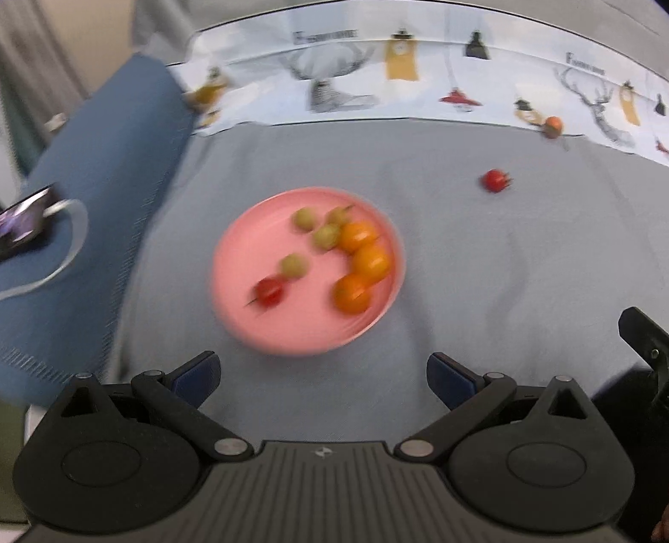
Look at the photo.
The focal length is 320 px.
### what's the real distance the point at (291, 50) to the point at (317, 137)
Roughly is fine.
Around 235 mm, point to point.

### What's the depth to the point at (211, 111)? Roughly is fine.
Roughly 517 mm.

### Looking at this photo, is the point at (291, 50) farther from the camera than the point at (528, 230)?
Yes

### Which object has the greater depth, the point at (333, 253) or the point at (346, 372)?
The point at (333, 253) is further away.

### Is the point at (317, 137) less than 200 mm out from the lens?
No

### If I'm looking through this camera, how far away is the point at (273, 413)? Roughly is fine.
The camera is 267 mm from the point at (273, 413).

